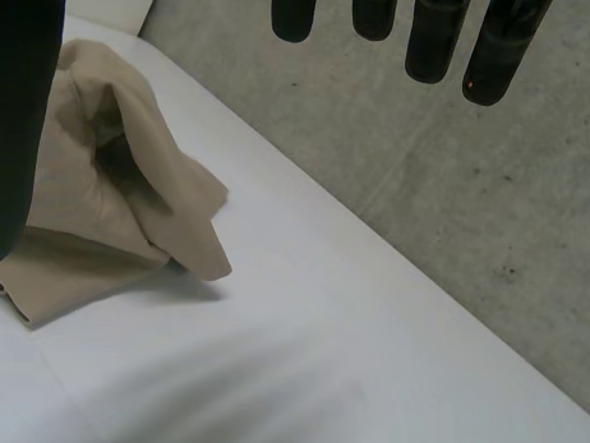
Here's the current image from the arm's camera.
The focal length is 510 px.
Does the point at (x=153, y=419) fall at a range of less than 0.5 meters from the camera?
Yes
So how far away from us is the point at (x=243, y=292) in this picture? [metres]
0.410 meters
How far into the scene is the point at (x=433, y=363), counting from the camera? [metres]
0.493 meters
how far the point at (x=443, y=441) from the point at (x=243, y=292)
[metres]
0.194 meters
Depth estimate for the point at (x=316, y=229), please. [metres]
0.614 meters
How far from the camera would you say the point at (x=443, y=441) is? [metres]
0.395 meters
